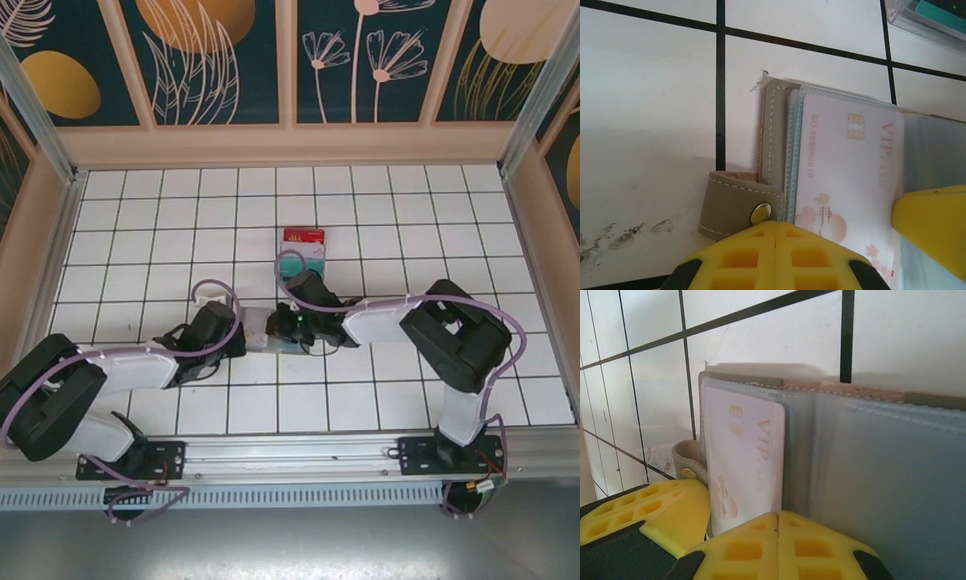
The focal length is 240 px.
camera to the white tiles at (652, 91) distance pls
[centimeters] Just the number. -> 9.0
Is the grey-brown card holder at (774, 133) more distant from the camera than 5.5 centimetres? True or false? -> True.
What's the distance to the pale pink VIP card at (848, 175) from the camera position? [centimeters] Just the number. -> 10.5
So how far away from us is the spot at (773, 28) in this picture? [centimeters] Just the number. -> 11.5
The spot at (935, 75) closer than the spot at (816, 23)? True or false? -> False.
depth from camera for the spot at (818, 181)
[centimeters] Just the number. -> 10.0
